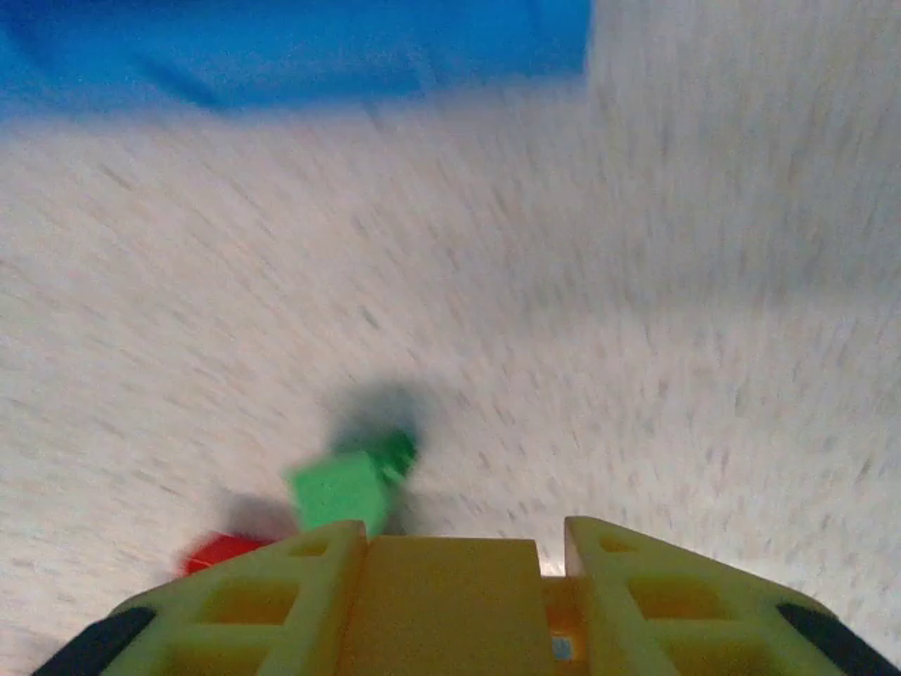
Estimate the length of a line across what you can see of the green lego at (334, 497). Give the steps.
Actual span ≈ 3.4 cm
Opposite edges: (295, 510), (405, 475)
Span in the image = sqrt((405 - 295)^2 + (510 - 475)^2) = 115 px
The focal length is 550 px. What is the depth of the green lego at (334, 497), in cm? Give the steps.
Distance from the camera = focal length * actual span / span in the image = 550 * 3.4 / 115 = 16.3 cm
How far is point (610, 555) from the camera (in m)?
0.075
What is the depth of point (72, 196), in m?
0.206
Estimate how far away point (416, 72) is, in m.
0.147
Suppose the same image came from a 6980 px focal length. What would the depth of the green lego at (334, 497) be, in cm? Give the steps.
Distance from the camera = focal length * actual span / span in the image = 6980 * 3.4 / 115 = 206.4 cm
